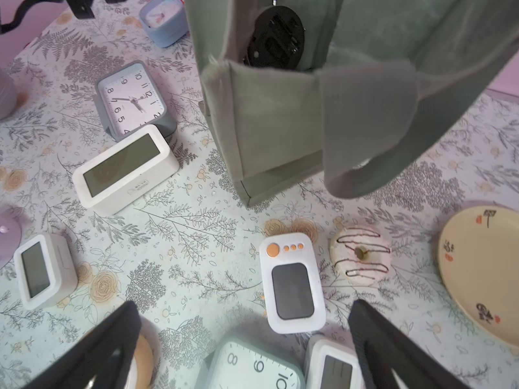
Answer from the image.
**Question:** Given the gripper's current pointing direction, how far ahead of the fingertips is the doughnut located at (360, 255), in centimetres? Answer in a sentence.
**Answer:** The doughnut located at (360, 255) is 14.7 cm ahead.

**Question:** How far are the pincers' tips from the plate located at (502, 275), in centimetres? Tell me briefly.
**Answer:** roughly 36.6 cm

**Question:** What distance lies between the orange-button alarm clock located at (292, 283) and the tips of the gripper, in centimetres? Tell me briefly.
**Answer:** Roughly 17.6 cm.

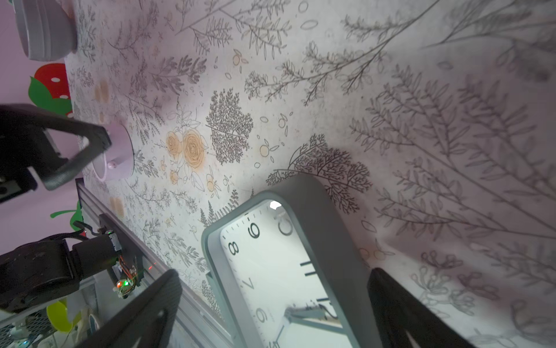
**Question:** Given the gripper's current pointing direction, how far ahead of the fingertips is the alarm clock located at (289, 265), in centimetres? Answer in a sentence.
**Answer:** The alarm clock located at (289, 265) is 3.8 cm ahead.

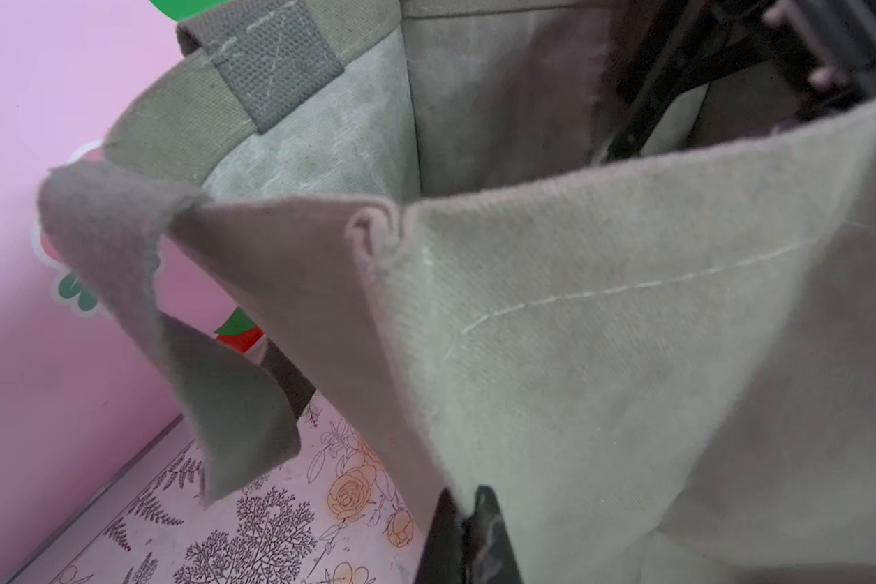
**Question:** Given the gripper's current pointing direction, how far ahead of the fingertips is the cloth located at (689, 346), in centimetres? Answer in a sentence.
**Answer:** The cloth located at (689, 346) is 2.0 cm ahead.

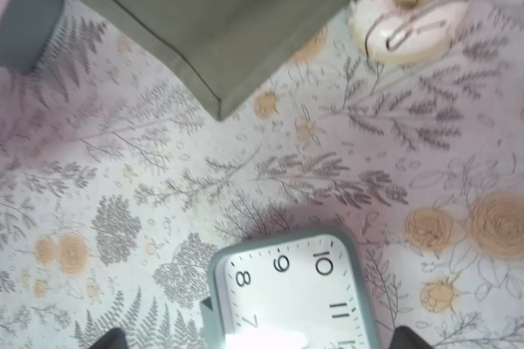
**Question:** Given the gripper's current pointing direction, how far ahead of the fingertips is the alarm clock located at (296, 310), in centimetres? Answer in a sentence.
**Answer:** The alarm clock located at (296, 310) is 6.2 cm ahead.

